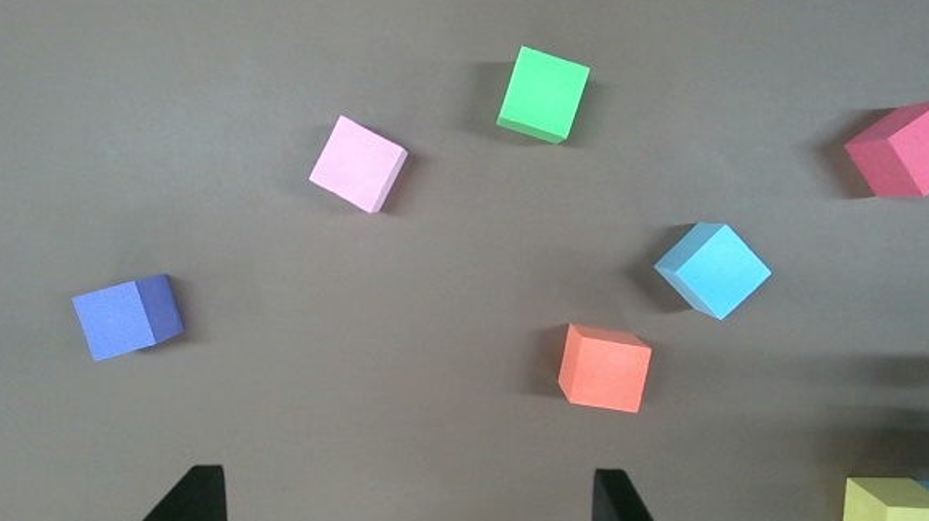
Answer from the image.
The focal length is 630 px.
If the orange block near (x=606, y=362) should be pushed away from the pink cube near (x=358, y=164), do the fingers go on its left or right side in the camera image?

Left

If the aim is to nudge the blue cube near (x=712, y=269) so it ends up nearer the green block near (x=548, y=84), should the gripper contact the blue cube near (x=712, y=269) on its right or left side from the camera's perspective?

Right

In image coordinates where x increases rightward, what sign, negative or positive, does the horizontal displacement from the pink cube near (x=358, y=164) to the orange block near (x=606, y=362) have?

Positive

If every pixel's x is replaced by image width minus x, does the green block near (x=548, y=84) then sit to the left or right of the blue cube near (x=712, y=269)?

Right

